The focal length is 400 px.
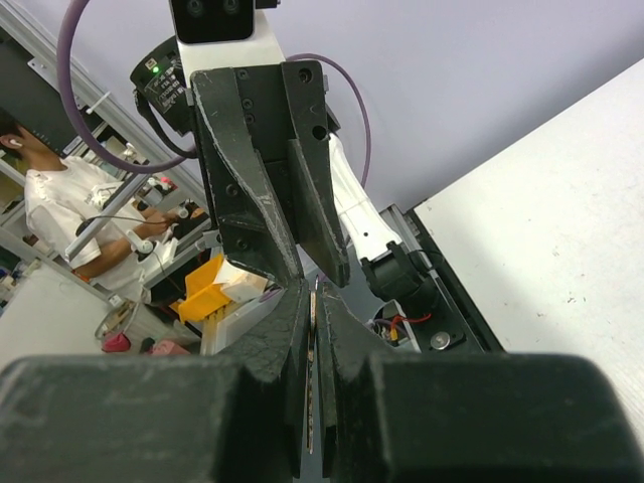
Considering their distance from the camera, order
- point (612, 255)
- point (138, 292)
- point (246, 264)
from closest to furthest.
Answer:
point (246, 264) < point (612, 255) < point (138, 292)

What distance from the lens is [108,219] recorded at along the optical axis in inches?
35.76

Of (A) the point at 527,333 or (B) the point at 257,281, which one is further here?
(B) the point at 257,281

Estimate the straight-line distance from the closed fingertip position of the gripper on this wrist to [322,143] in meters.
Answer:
0.085

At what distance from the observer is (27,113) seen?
0.777 m

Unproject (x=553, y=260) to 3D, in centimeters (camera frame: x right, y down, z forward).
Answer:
(34.2, 2.9, 57.5)

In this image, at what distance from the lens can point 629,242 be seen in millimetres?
526

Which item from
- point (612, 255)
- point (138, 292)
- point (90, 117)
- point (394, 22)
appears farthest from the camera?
point (138, 292)

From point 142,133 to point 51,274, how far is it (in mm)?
2429

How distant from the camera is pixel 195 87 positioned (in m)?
0.189

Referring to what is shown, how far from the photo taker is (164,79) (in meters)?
0.262

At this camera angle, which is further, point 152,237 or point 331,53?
point 152,237

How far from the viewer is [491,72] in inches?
29.52

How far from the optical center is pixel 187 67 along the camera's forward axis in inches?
8.33

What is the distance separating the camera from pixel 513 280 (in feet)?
1.950

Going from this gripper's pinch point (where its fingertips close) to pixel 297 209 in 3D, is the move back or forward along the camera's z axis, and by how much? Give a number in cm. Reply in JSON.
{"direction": "forward", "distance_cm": 6.1}

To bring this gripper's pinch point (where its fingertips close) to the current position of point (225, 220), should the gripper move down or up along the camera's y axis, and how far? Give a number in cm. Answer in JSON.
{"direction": "up", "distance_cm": 2.9}

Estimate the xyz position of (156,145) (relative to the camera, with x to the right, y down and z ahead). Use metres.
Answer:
(-0.304, -0.176, 0.733)

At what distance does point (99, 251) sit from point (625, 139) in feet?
4.994

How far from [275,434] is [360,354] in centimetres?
2.8

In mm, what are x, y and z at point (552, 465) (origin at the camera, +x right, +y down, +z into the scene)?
(17, 16, 28)

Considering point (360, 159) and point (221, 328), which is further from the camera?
point (221, 328)

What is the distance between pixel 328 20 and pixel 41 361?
0.746m

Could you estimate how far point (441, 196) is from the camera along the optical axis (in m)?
0.816

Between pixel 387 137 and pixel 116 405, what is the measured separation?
2.697 ft

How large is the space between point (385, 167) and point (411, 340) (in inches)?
14.94

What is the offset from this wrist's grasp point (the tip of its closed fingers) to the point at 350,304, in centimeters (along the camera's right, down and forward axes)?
(6.3, 10.6, 62.2)
